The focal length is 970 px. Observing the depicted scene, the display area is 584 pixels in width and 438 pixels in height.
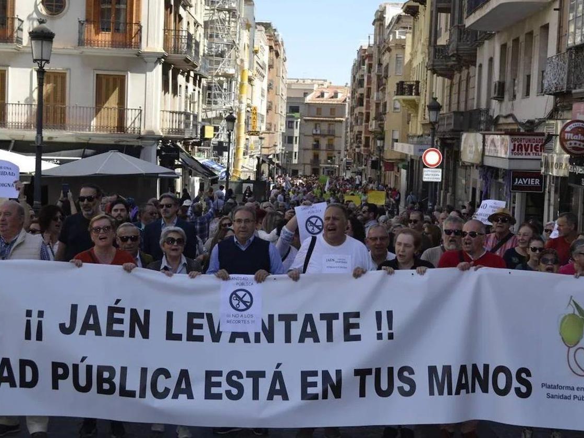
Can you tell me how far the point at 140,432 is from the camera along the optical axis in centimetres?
768

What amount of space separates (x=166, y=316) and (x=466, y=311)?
2197 millimetres

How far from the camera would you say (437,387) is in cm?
698

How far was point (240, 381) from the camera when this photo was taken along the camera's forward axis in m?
6.98

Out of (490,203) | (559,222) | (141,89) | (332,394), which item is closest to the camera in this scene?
(332,394)

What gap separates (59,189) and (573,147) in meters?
22.0

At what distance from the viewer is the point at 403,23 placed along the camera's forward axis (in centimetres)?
7619

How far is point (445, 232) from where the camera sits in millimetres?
8743

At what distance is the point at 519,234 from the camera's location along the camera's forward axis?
9.95 m

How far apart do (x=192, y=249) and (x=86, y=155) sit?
77.7 ft

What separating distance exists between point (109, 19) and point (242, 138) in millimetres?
40170

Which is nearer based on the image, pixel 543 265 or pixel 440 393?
pixel 440 393

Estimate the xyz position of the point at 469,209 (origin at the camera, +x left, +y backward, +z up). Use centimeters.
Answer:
(-440, -2403, 23)

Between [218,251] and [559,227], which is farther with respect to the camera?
[559,227]

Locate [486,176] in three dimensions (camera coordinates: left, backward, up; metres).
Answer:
(-5.67, -28.25, 1.24)

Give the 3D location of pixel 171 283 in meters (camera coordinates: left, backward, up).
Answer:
(0.89, -7.15, -0.47)

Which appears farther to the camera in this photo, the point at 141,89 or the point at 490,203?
the point at 141,89

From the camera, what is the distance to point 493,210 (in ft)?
44.5

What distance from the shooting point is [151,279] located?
7159mm

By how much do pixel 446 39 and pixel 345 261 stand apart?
116 ft

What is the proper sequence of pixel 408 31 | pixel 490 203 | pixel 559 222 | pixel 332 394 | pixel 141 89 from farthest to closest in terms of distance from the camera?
pixel 408 31, pixel 141 89, pixel 490 203, pixel 559 222, pixel 332 394

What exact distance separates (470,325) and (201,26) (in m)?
44.4

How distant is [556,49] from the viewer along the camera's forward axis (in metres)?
21.3
